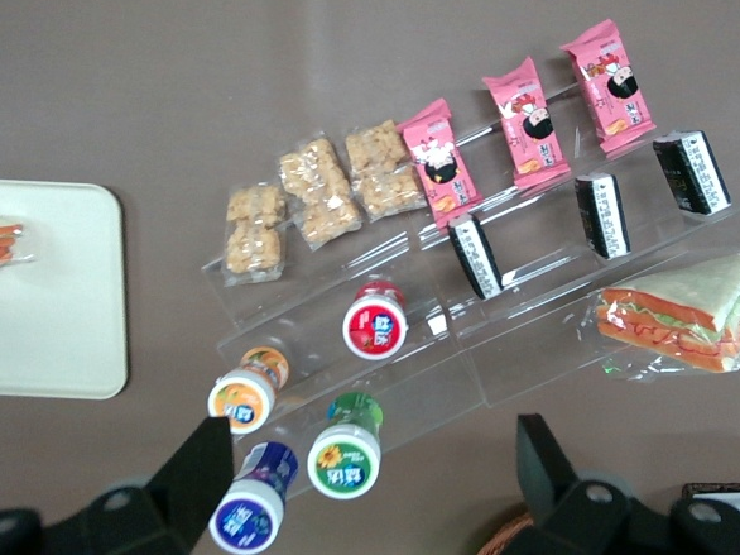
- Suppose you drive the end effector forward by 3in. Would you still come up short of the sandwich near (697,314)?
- Yes
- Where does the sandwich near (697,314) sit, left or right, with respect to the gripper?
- Right
